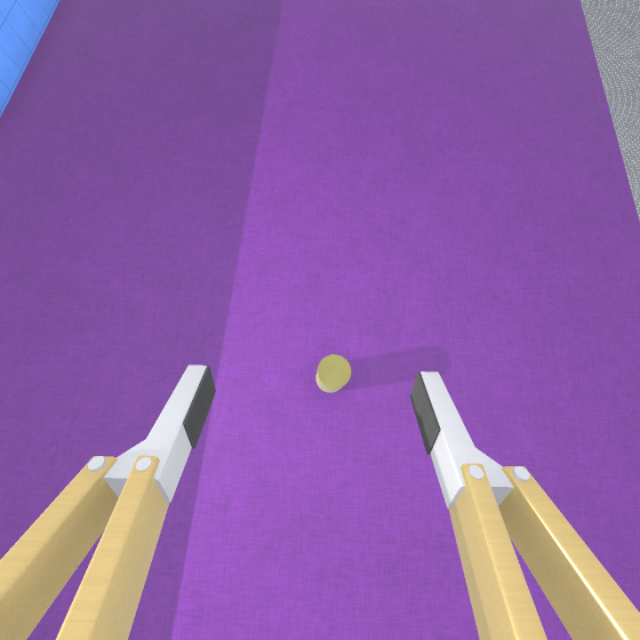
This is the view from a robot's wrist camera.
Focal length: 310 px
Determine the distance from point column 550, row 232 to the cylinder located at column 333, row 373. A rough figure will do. Somewhere around 46 cm.
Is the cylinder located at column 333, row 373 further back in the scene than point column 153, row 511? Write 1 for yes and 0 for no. 1
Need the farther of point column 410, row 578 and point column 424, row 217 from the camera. Point column 424, row 217 is the more distant one.
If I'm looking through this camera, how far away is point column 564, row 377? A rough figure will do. The depth is 45 cm.
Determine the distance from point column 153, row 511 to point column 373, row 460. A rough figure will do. Straight line: 35 cm.
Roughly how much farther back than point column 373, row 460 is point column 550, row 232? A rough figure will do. Looks like 11 cm.
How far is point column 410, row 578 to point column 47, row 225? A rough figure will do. Around 72 cm.
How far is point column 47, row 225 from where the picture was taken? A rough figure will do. Around 49 cm.
